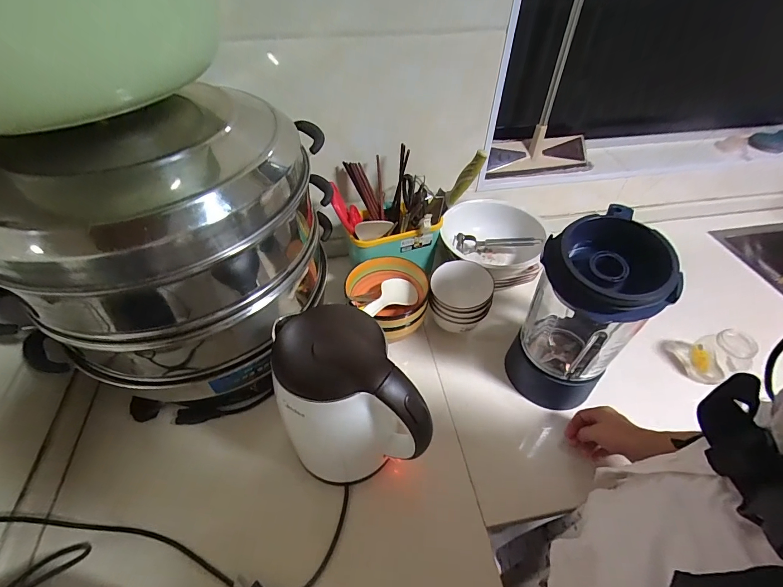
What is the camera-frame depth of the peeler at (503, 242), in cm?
80.2
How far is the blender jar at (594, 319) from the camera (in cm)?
57.0
